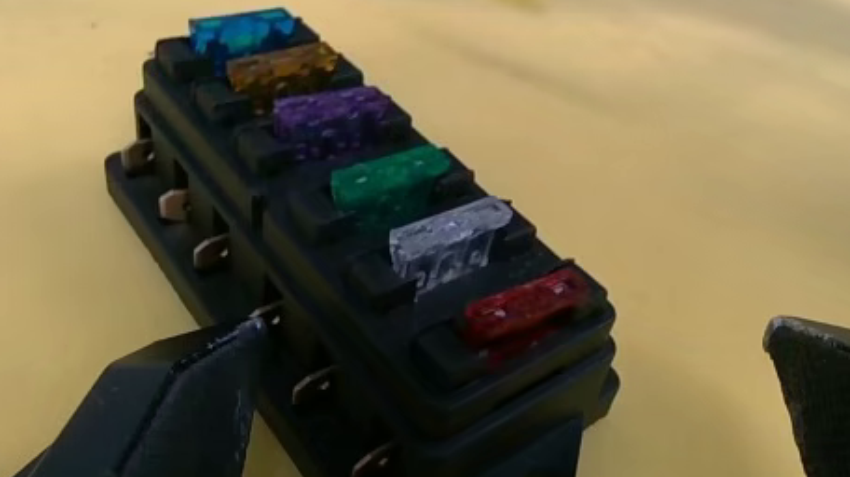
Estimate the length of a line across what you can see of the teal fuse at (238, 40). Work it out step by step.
True size ≈ 2.0 cm
Edges: (193, 47), (291, 34)
Size in the image = √((291 - 193)² + (47 - 34)²) = 99 px
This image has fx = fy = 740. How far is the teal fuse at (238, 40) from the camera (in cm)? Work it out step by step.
Depth = focal length × true size / size in the image = 740 × 2.0 / 99 = 14.9 cm
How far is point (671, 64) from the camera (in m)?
0.25
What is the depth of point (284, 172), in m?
0.12
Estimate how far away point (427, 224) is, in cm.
10.8
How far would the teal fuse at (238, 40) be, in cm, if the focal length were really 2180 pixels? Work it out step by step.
Depth = focal length × true size / size in the image = 2180 × 2.0 / 99 = 44.0 cm
